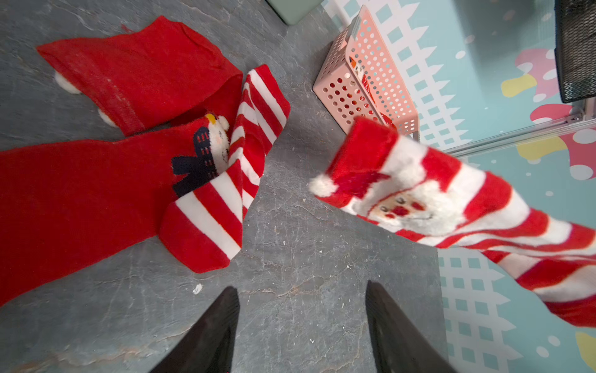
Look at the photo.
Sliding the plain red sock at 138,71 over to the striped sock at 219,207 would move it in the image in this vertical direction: down.
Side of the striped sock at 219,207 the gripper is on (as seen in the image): right
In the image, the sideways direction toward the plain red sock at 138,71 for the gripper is left.
